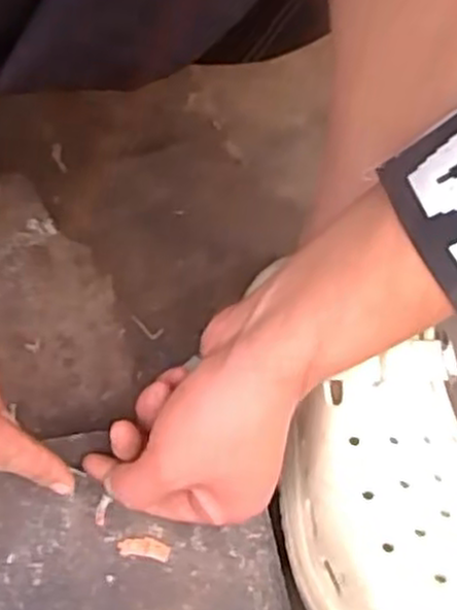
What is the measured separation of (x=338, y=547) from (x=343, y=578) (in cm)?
1.3

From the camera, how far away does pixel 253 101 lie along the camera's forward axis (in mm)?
589

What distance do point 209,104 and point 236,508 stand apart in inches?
12.96

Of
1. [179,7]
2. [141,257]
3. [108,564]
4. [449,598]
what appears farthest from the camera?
[141,257]

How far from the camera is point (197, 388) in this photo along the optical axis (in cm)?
33.5

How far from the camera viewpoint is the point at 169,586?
387 mm

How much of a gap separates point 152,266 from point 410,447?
21.2 cm

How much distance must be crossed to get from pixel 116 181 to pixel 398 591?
0.32m

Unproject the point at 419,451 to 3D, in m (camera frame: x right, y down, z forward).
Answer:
(0.090, 0.069, 0.389)

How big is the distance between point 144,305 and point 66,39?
23.4cm

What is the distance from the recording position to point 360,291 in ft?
1.00

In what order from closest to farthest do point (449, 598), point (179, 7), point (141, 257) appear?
point (179, 7) < point (449, 598) < point (141, 257)

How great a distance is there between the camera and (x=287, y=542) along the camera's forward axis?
0.40 metres

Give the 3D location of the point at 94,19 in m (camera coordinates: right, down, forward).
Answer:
(-0.053, -0.113, 0.292)

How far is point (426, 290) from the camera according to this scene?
0.984 feet

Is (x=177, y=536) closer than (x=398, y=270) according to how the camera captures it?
No

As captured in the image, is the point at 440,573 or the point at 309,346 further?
the point at 440,573

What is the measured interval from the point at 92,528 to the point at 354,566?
0.13 meters

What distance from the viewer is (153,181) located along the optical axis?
541mm

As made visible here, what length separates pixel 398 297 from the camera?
30.3cm

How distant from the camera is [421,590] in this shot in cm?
34.7

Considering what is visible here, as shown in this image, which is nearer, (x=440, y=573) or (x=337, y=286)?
(x=337, y=286)

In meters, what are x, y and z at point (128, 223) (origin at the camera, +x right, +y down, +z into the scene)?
(-0.070, -0.057, 0.526)
